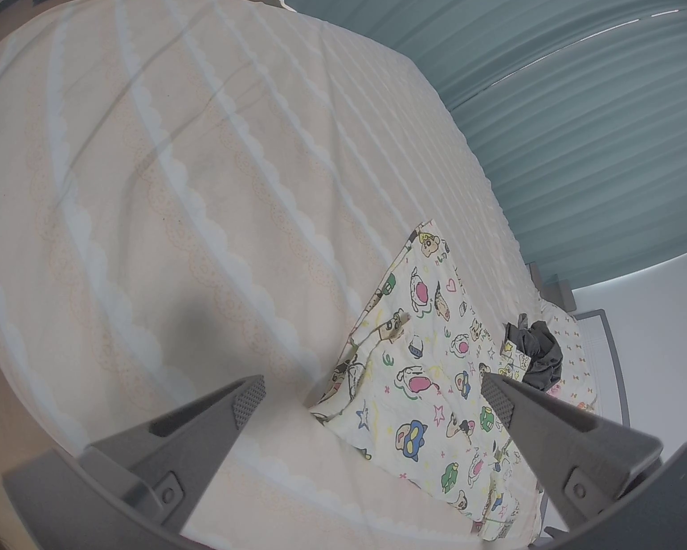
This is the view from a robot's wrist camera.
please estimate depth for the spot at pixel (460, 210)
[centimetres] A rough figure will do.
53

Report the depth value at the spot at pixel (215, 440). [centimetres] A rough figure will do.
6

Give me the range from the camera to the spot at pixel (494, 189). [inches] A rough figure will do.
49

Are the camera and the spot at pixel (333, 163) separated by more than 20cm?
yes

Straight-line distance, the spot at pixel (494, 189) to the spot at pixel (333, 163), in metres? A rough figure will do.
1.46

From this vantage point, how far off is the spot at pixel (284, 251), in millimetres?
188

